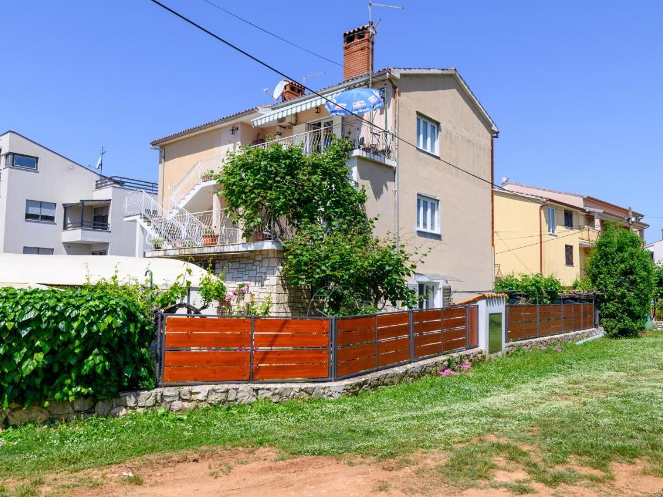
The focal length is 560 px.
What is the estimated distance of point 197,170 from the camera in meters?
22.5

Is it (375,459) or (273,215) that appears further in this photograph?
(273,215)

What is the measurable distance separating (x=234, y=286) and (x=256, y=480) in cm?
1132

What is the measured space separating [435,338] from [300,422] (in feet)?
20.4

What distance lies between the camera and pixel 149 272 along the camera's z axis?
13391 millimetres

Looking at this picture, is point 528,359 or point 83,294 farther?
point 528,359

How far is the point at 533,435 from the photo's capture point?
789 centimetres

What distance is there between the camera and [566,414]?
923 centimetres

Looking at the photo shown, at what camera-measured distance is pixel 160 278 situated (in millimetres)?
13777

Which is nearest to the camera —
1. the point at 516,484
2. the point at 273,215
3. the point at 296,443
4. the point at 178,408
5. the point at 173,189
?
the point at 516,484

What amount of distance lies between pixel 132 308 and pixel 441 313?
820 cm

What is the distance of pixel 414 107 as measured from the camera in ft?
65.0

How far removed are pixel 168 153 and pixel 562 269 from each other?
2588 centimetres

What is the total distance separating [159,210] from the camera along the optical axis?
22019 mm

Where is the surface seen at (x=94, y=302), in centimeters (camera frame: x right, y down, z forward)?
(-357, 81, 838)

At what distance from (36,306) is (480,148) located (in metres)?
19.8

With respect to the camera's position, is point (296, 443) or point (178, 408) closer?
point (296, 443)

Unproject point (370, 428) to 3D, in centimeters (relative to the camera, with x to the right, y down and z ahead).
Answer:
(58, 268, 836)

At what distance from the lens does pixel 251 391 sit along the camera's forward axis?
32.0ft

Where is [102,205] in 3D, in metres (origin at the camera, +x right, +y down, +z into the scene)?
(-15.44, -2.93, 37.54)

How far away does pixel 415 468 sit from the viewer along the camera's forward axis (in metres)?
6.56

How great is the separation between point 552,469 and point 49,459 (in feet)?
19.7

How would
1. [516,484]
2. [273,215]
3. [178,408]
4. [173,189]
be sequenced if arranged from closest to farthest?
[516,484]
[178,408]
[273,215]
[173,189]
